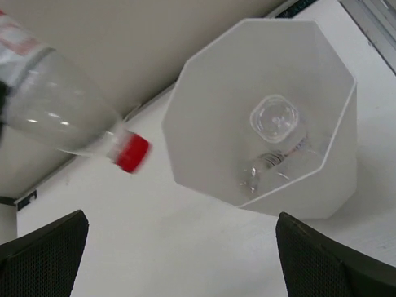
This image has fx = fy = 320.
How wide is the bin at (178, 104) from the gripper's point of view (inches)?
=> 8.6 in
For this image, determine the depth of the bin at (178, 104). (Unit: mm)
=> 411 mm
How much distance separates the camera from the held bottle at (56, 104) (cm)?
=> 22.1 cm
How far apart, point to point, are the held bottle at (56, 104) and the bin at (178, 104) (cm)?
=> 21.0 cm
